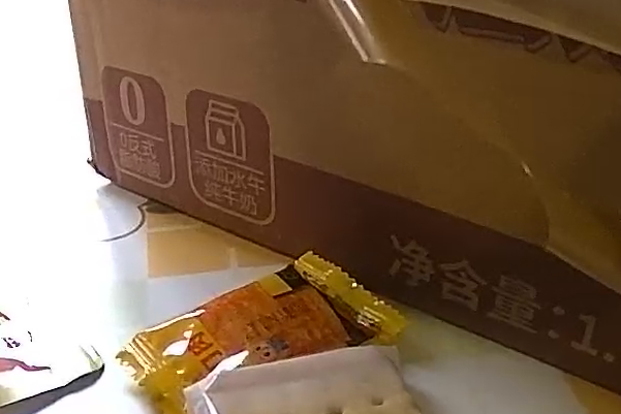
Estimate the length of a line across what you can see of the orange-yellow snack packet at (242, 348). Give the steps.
Real span ≈ 6.5 cm
Edges: (153, 399), (358, 284)
Span in the image = √((358 - 153)² + (399 - 284)²) = 235 px
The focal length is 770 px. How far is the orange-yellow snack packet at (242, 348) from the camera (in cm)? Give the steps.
Depth = focal length · real span / span in the image = 770 · 6.5 / 235 = 21.3 cm
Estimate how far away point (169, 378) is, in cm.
19.0
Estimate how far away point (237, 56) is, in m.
0.21
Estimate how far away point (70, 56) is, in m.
0.41
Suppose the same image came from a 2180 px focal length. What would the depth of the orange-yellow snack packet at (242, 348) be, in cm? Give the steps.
Depth = focal length · real span / span in the image = 2180 · 6.5 / 235 = 60.3 cm
